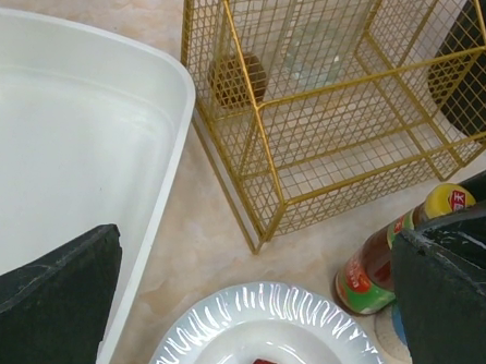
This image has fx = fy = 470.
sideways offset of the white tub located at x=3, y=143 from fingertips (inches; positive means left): +10
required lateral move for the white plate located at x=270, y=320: right
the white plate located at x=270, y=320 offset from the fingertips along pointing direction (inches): 3
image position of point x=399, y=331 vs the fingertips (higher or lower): lower
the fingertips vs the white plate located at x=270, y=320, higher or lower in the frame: higher
